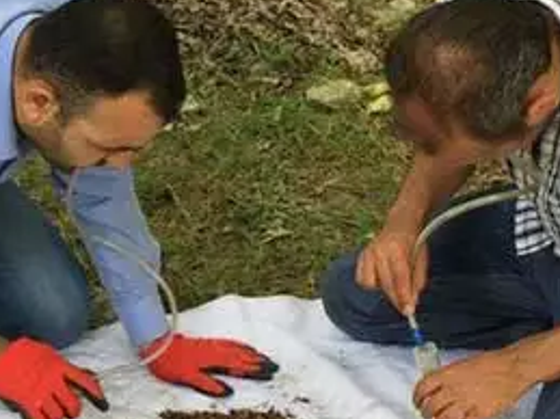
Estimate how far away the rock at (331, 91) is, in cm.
479.7
